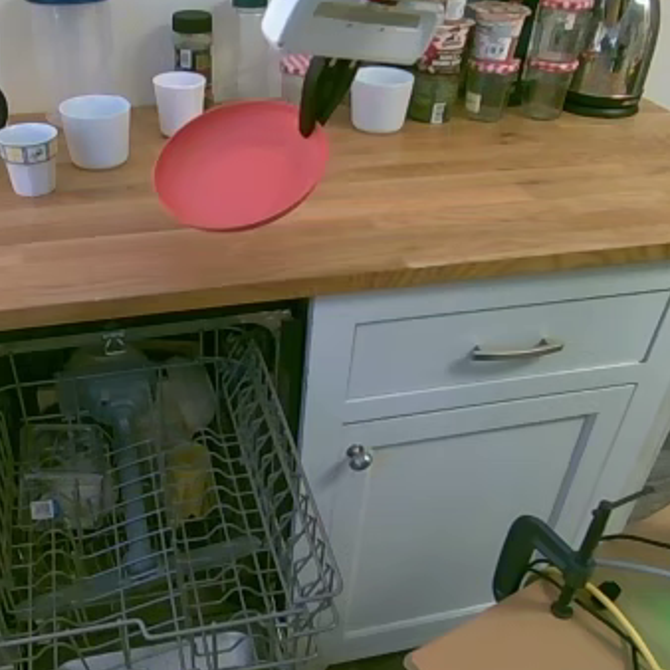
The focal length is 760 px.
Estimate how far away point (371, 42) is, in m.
0.77
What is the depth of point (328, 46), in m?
0.75
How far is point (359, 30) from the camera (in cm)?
75.2
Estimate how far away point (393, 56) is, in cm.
80.0
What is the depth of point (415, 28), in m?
0.79
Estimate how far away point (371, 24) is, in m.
0.75
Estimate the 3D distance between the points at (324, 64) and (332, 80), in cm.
2.6
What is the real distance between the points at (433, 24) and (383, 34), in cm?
5.9
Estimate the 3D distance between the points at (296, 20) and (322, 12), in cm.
3.0
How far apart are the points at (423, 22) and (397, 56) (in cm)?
3.9
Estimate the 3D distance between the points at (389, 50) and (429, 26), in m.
0.05
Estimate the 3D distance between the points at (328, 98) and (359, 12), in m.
0.10
